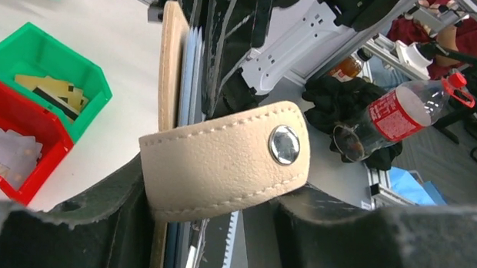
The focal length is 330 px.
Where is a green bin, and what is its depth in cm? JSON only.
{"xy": [28, 54], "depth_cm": 57.6}
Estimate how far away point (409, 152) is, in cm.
283.6
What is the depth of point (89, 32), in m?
0.702
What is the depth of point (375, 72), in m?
1.340
